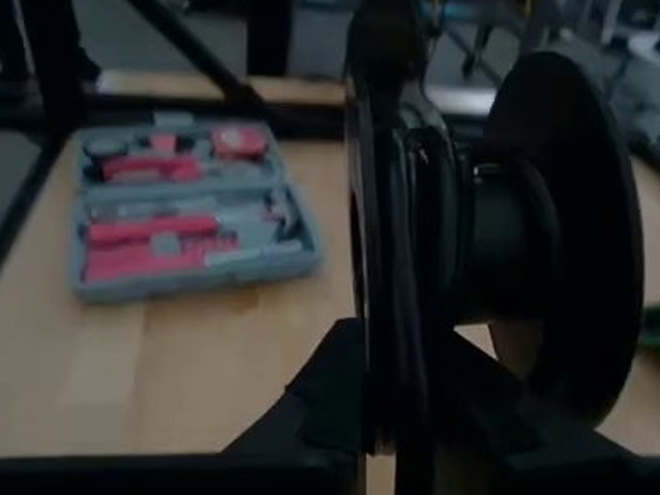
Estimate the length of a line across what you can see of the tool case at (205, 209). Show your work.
Actual span ~ 20.4 cm
Edge pixels: (75, 216), (304, 204)
Apparent span = sqrt((304 - 75)**2 + (216 - 204)**2) = 229 px
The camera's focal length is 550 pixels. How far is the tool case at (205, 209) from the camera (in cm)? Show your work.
Distance = focal length * actual span / apparent span = 550 * 20.4 / 229 = 49.0 cm
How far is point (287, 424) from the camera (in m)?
0.064
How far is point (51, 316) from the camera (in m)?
0.413
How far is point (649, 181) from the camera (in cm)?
70.6
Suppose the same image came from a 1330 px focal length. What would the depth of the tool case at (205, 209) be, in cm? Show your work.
Distance = focal length * actual span / apparent span = 1330 * 20.4 / 229 = 118.5 cm
